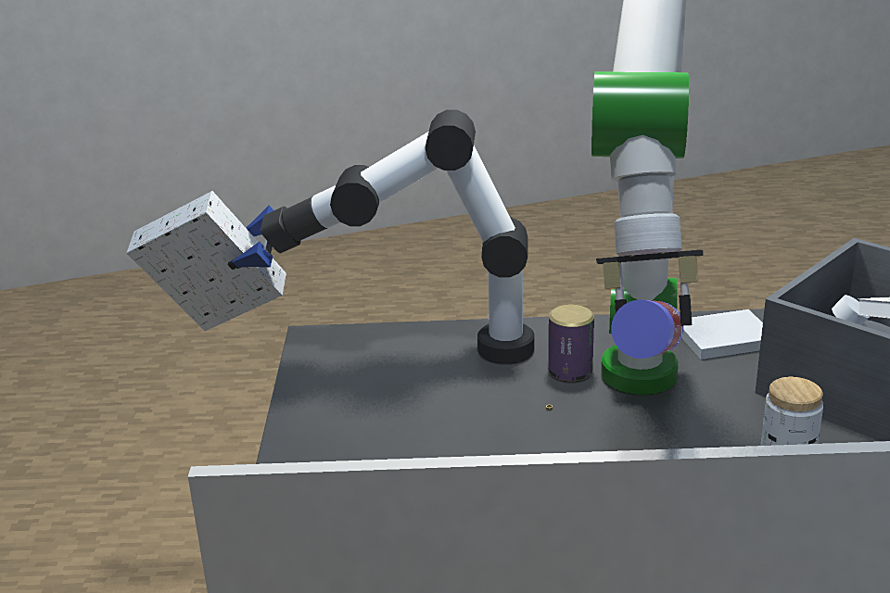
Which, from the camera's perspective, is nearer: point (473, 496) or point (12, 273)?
point (473, 496)

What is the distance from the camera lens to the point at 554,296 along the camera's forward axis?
3687 millimetres

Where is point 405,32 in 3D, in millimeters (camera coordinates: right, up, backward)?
(-142, 952, -3959)

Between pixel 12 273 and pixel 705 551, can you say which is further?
pixel 12 273

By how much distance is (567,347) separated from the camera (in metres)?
1.776

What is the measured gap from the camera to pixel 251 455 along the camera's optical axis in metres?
2.912

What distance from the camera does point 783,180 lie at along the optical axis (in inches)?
179.77

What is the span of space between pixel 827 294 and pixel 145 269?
45.03 inches

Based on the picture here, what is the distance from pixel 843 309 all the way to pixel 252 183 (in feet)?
8.750

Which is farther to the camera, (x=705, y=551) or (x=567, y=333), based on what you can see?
(x=567, y=333)

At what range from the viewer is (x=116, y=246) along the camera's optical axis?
394.1 centimetres

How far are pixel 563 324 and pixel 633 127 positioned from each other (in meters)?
0.611

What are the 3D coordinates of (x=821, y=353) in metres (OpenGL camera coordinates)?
(0.566, -0.086, -1.647)

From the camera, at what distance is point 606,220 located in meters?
4.244

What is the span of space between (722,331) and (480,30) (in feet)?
7.917

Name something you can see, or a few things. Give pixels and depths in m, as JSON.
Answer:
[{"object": "cap", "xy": [849, 310], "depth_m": 1.734}]

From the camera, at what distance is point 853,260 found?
6.129ft

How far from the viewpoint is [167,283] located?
1872 mm
